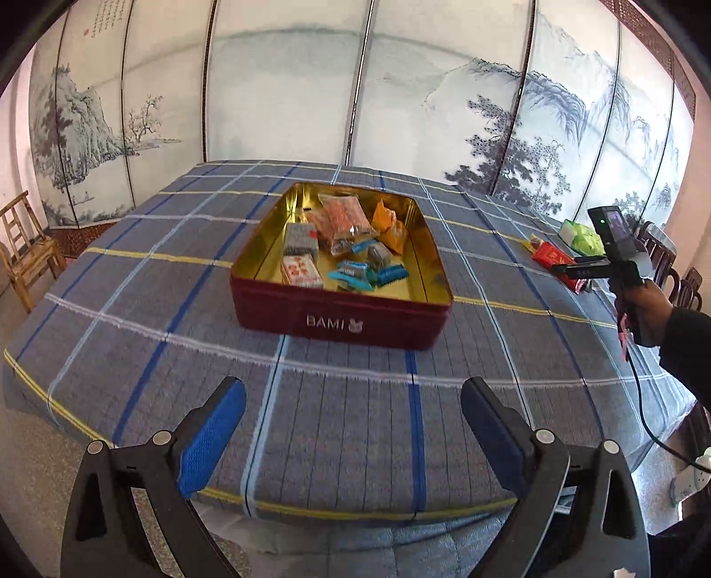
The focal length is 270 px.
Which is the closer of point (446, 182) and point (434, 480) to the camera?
point (434, 480)

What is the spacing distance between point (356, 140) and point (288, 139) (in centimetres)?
21.5

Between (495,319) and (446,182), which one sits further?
(446,182)

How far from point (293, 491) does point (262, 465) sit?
25mm

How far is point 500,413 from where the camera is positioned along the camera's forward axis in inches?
3.05

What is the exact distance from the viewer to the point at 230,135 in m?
0.71

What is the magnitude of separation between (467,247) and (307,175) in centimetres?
37.4

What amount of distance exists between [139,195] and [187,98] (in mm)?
532

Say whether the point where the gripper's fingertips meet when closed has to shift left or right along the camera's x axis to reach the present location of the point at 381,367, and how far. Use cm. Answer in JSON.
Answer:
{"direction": "right", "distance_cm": 2.1}

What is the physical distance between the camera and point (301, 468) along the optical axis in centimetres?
14.3

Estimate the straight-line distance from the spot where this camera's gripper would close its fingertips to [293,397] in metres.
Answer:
0.07

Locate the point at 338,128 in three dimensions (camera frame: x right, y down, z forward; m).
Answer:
(-0.046, -0.528, 0.711)

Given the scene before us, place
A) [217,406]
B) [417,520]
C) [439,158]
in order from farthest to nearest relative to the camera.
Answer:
1. [439,158]
2. [417,520]
3. [217,406]

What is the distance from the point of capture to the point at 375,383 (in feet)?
0.65

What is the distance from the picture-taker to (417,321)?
0.670 ft

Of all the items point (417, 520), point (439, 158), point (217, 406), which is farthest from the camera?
point (439, 158)

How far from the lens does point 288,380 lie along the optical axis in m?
0.19

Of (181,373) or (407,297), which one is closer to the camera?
(181,373)

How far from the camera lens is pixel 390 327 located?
8.22 inches

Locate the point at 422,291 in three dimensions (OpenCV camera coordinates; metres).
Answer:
(0.070, -0.010, 0.273)

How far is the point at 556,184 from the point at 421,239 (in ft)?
3.00

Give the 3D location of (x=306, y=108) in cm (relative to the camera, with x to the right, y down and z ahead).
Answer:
(-14.3, -58.2, 66.6)

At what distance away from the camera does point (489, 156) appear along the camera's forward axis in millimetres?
723

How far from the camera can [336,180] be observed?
54.1 centimetres

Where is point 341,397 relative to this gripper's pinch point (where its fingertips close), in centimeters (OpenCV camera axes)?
(-0.9, 3.3, 5.6)

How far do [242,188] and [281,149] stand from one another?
404 millimetres

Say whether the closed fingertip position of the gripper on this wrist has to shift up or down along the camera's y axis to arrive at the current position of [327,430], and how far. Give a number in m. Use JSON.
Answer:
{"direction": "down", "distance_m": 0.049}
